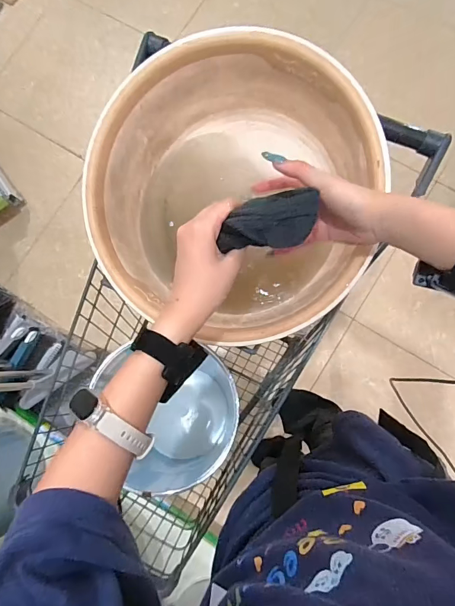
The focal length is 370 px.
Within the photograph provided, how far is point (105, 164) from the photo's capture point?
461 mm

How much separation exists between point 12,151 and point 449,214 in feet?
5.905

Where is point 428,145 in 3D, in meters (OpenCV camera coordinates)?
(0.264, -0.207, 0.484)

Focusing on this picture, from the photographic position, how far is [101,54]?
1.529 m

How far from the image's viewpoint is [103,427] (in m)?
0.280

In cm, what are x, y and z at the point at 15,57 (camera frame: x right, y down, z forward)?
(-95.1, -110.3, 165.2)

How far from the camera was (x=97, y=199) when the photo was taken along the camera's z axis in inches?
18.11

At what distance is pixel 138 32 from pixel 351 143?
1.513m

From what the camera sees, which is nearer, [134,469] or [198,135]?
[198,135]

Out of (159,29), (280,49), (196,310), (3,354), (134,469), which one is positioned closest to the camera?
(196,310)

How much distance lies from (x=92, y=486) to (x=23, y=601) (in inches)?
2.81

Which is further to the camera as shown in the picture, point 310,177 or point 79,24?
point 79,24

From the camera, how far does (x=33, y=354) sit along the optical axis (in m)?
1.270

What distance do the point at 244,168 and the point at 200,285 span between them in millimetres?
295

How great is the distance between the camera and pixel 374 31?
135.3cm

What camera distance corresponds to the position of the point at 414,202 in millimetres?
310

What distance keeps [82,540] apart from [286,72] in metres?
0.495

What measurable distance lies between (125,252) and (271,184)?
21.2 cm

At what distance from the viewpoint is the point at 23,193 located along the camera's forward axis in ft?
5.080

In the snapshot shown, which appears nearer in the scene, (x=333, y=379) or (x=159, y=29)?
(x=333, y=379)

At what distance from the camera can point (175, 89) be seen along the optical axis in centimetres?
46.1

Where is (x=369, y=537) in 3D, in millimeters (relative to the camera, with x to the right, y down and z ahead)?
(99, 164, 257)

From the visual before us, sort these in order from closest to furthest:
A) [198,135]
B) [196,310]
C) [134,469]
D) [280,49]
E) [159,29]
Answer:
[196,310] < [280,49] < [198,135] < [134,469] < [159,29]
